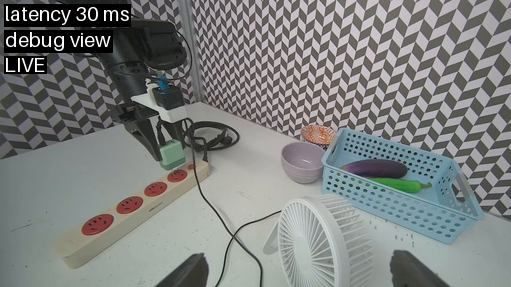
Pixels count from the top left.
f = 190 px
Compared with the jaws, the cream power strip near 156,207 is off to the left.
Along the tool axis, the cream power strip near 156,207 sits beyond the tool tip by 209 millimetres.
